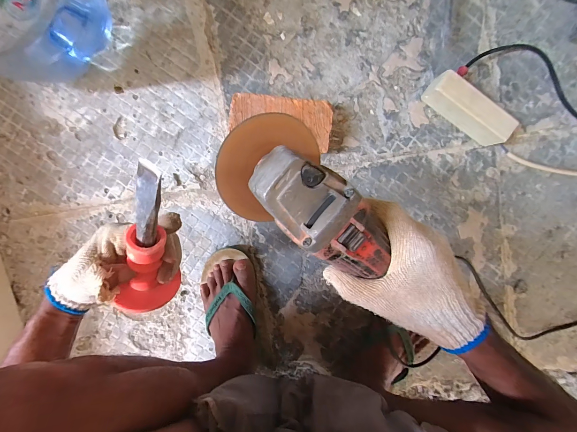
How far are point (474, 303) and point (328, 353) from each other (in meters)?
0.380

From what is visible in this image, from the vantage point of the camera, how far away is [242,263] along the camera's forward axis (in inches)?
20.11

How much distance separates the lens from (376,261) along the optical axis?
0.238 m

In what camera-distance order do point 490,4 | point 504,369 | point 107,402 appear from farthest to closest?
point 490,4
point 504,369
point 107,402

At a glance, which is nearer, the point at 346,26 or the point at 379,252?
the point at 379,252

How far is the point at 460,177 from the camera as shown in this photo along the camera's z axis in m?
0.514

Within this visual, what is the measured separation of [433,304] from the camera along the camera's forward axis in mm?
234

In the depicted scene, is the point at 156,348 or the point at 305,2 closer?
the point at 305,2

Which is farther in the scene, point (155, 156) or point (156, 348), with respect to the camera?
point (156, 348)

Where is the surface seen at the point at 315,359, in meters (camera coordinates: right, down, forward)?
(0.056, 0.300, 0.552)

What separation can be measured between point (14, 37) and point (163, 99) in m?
0.197

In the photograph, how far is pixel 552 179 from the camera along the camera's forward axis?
51.0 centimetres

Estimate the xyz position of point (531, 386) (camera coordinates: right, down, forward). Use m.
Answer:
(0.221, 0.155, 0.240)

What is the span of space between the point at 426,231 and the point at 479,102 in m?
0.342

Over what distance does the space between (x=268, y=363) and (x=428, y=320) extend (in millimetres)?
426

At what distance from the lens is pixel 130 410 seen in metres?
0.193

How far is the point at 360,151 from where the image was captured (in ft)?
1.666

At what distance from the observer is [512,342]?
1.841 ft

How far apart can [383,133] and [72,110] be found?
59.6 cm

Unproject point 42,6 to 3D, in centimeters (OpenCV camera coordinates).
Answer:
(-31.7, -27.0, 34.1)

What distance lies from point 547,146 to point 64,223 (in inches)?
37.38

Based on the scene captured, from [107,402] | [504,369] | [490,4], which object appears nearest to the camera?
[107,402]

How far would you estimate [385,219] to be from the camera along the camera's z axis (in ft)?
0.804
